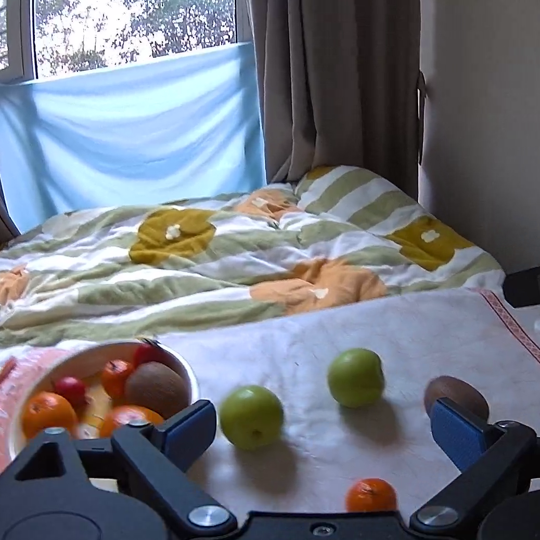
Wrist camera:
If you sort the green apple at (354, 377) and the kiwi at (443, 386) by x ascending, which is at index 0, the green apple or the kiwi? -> The green apple.
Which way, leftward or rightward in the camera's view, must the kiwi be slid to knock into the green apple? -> Leftward.
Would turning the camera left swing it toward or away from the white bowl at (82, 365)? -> Toward.
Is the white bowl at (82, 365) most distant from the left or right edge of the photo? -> Right.
